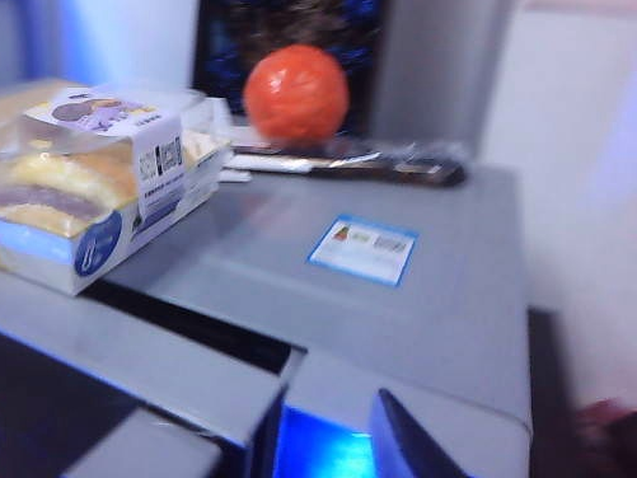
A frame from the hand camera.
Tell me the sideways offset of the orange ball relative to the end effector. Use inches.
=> 1.7 to the right
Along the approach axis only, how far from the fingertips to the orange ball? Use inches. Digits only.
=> 12.2
